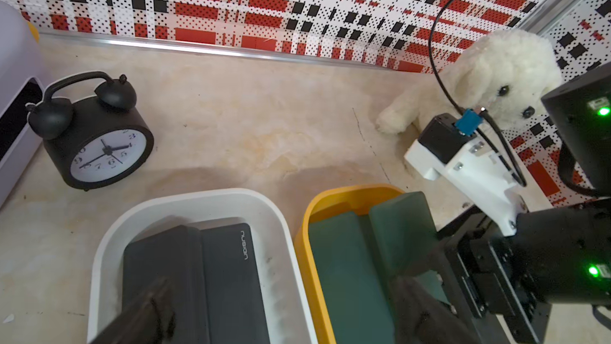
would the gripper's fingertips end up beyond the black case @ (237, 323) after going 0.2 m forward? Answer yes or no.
Yes
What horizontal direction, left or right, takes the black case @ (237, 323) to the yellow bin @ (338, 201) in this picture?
right
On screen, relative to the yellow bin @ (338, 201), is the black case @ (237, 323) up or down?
down
